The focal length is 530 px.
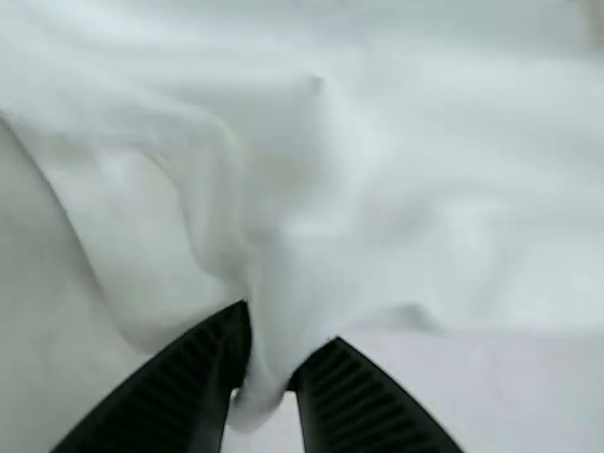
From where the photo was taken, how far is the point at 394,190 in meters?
0.158

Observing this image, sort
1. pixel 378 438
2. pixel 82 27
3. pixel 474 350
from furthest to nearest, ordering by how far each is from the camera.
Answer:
pixel 474 350 > pixel 82 27 > pixel 378 438

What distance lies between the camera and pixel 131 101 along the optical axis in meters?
0.132

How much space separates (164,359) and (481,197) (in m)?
0.105

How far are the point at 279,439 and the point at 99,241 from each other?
0.320 ft

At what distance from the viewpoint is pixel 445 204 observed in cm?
16.1

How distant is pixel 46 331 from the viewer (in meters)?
0.155

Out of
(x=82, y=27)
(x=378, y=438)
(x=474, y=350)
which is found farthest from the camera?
(x=474, y=350)

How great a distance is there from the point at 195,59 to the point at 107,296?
6.9 cm

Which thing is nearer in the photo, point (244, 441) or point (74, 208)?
point (74, 208)

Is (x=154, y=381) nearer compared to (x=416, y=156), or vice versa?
(x=154, y=381)

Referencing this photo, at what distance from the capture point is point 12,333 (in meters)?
0.154

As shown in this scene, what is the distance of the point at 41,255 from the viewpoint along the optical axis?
0.144 meters

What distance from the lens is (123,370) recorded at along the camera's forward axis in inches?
6.48

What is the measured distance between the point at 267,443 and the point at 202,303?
0.067 meters

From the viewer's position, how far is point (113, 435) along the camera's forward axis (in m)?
0.087

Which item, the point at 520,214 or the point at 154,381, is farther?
the point at 520,214

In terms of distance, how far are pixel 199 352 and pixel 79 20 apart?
0.269 ft

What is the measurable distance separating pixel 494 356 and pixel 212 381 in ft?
0.367

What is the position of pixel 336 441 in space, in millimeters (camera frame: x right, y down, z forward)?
(6, 36, 90)

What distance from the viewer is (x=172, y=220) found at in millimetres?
146

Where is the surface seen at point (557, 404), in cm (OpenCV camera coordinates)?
(9.1, 6.3, 19.3)

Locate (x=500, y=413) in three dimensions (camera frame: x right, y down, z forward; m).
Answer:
(0.070, 0.067, 0.192)
